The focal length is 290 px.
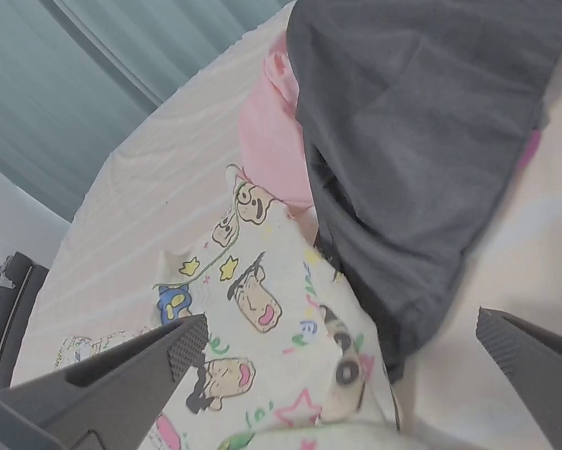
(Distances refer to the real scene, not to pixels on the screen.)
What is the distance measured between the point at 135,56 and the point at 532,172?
1.609 meters

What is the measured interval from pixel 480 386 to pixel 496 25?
0.584ft

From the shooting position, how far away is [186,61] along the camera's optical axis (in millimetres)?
1245

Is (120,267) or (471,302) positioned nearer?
(471,302)

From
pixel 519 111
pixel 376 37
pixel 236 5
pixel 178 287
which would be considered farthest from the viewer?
pixel 236 5

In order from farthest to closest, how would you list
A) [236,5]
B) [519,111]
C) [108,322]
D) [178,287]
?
[236,5], [108,322], [178,287], [519,111]

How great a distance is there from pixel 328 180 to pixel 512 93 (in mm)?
105

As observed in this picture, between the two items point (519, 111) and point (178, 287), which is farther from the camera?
point (178, 287)

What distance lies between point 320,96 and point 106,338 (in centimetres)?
36.4

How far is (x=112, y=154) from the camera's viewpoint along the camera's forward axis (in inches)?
50.19

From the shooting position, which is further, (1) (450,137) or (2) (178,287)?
(2) (178,287)

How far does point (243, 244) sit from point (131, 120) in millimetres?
1638

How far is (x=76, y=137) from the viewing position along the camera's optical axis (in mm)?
1566

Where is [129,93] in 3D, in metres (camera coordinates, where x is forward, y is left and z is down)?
(1.373, 0.837, -0.659)

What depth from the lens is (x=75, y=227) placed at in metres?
0.944

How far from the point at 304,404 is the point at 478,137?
0.488ft

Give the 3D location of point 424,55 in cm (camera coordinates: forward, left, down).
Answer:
(12.2, -7.5, -8.9)

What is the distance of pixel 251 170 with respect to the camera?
0.233 meters

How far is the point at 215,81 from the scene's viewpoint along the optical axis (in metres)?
0.681

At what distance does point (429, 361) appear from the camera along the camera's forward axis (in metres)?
0.115

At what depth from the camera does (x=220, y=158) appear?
1.239ft

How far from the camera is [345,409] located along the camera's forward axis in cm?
10.9

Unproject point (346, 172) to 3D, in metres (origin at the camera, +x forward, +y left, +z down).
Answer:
(0.134, -0.031, -0.025)
